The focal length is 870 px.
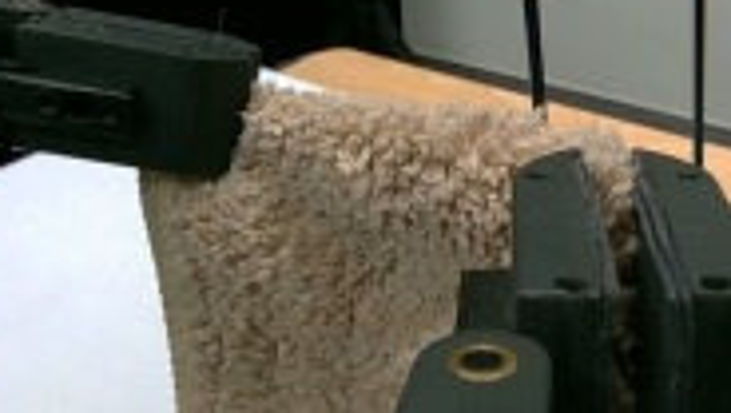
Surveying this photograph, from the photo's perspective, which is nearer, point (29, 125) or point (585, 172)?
point (585, 172)

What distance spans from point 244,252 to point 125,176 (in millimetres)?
465

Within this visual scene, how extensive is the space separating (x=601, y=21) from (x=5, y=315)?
140.4cm

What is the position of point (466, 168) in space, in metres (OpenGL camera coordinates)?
(0.016, 0.006, -0.134)

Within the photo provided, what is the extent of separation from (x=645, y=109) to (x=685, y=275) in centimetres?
171.7

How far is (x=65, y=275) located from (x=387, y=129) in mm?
408

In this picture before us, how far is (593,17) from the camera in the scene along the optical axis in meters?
1.68

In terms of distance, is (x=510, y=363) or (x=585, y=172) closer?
(x=510, y=363)

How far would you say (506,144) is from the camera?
0.433ft

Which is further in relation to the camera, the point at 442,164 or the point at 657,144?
the point at 657,144

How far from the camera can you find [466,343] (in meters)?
0.07

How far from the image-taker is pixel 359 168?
0.15 metres

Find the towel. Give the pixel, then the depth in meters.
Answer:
(327, 268), 0.154 meters

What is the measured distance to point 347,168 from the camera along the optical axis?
0.15 meters

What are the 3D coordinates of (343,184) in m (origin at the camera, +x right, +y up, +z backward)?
(-0.003, 0.004, -0.151)

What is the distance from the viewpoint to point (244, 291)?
0.17m

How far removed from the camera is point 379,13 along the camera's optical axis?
170.2 centimetres

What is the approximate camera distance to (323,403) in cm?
16.1
